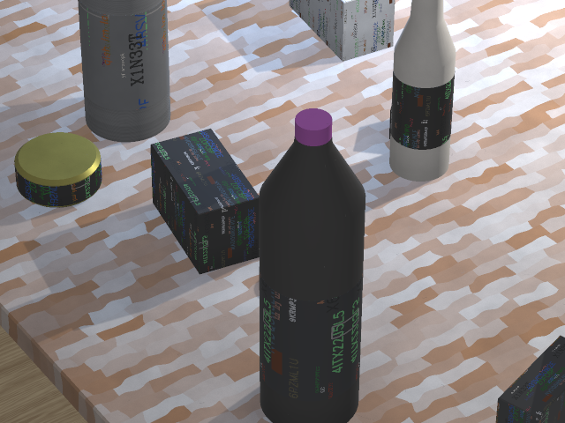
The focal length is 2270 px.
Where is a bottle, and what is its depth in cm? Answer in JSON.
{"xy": [311, 279], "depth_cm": 187.7}
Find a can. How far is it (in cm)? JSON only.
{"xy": [58, 169], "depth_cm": 222.4}
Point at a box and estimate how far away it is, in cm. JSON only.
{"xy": [206, 200], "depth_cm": 212.5}
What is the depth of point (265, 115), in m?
2.35
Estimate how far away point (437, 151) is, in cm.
224.9
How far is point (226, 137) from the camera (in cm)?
232.4
